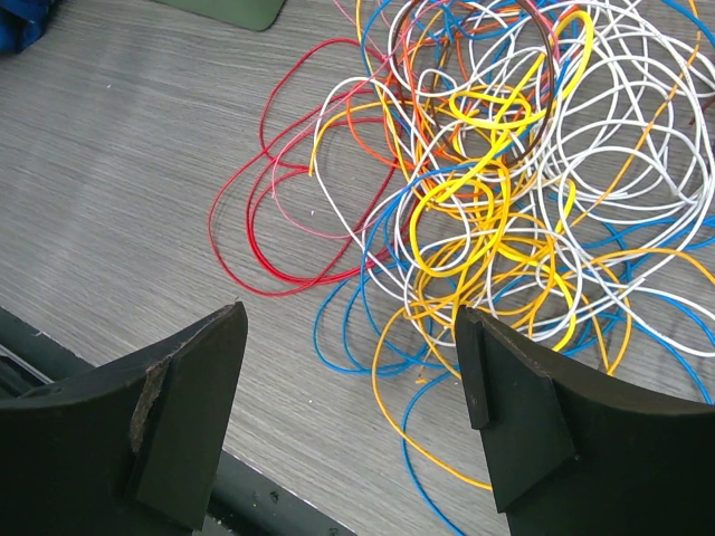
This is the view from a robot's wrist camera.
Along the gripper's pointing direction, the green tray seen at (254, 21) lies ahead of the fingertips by 275 millimetres.
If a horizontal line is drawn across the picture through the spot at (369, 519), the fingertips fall above it.
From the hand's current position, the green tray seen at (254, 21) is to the left.
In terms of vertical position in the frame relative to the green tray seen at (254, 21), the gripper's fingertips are further down.
